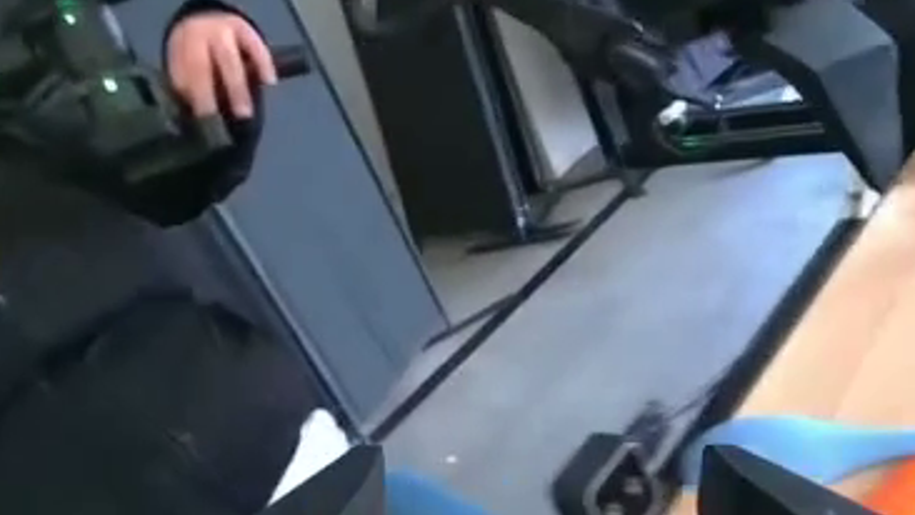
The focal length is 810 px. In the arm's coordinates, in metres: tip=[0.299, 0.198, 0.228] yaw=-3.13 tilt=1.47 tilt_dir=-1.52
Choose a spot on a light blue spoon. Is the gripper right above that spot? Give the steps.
Light blue spoon: at (821, 448)
Going straight down, the gripper lands: below the image
Error right in the image: about 0.087 m
Error up in the image: about 0.255 m
Image right, in the arm's axes = (cos(yaw), sin(yaw)) = (cos(-3.13), sin(-3.13)) = (-1.000, -0.012)
Image up, in the arm's axes = (-sin(yaw), cos(yaw)) = (0.012, -1.000)
Move = error right * image right + error up * image up = 0.087 * (-1.000, -0.012) + 0.255 * (0.012, -1.000) = (-0.084, -0.256) m
Target = tip + move = (0.299, 0.198) + (-0.084, -0.256) = (0.215, -0.058) m
Distance to move = sqrt((-0.084)^2 + (-0.256)^2) = 0.269 m
Lined up (within 0.02 m)? 0.269 >= 0.02, so no
